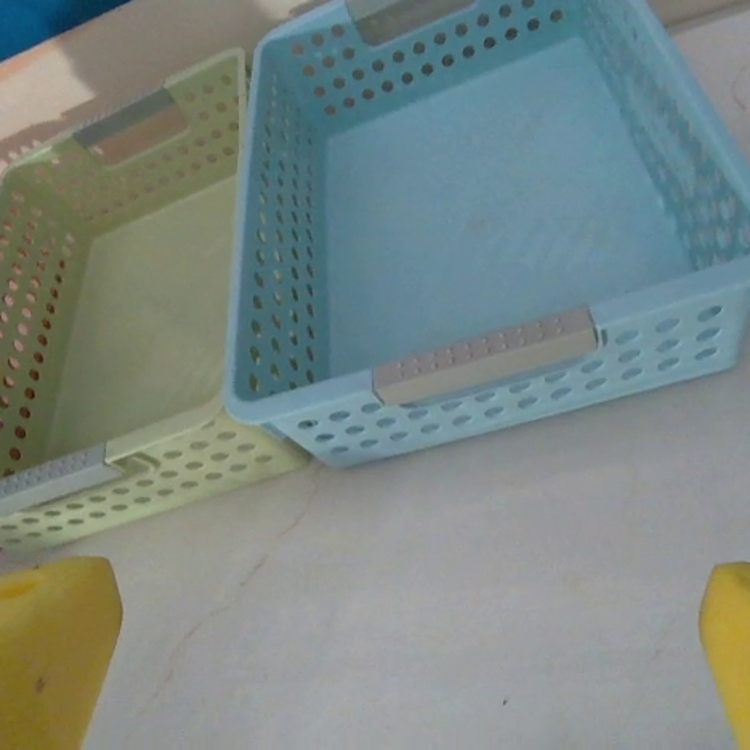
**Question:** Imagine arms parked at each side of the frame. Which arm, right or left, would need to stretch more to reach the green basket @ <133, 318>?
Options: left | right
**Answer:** right

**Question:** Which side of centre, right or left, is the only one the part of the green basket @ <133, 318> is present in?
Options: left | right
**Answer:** left

